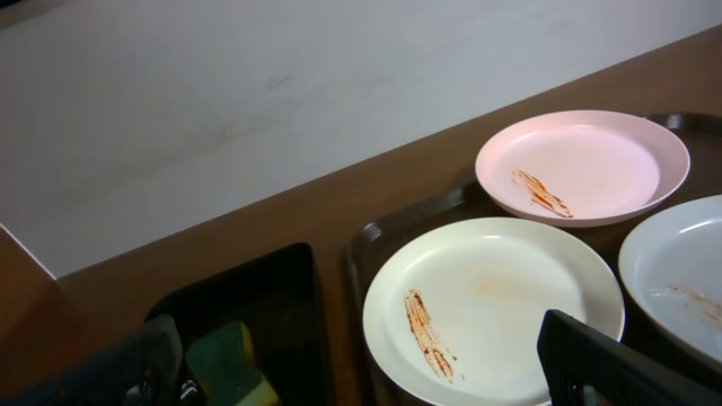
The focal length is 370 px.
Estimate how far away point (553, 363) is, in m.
0.089
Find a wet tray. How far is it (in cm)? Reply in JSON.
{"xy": [465, 203], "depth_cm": 42.0}
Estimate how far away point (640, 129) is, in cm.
40.2
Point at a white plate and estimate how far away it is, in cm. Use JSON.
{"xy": [498, 270], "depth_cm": 31.9}
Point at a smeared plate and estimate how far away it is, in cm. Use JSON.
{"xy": [580, 168], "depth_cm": 40.1}
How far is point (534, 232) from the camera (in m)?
0.330
